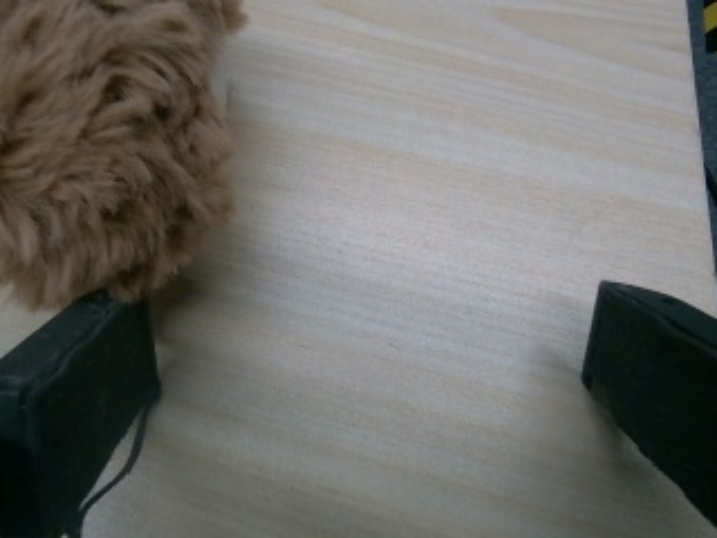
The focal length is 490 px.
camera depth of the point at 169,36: 7.2 centimeters
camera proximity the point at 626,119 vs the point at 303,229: The point at 303,229
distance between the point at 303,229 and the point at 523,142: 6.5 centimeters
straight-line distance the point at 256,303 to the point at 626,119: 11.3 centimeters
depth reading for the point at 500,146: 13.3 centimeters
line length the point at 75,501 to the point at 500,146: 12.2 centimeters
